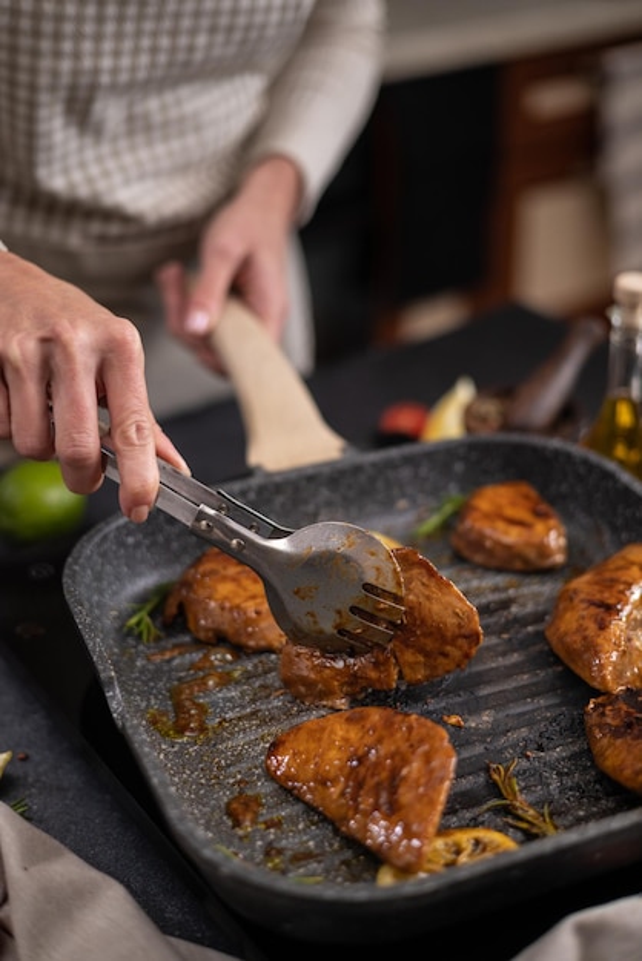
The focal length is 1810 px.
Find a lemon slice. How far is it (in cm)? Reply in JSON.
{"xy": [452, 852], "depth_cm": 75.7}
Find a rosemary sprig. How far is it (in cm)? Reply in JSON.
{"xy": [519, 803], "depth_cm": 78.8}
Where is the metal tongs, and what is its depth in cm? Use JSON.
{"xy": [295, 565], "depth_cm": 84.3}
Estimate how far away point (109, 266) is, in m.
1.23
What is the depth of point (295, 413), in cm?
105.6
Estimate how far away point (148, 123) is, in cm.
118.5
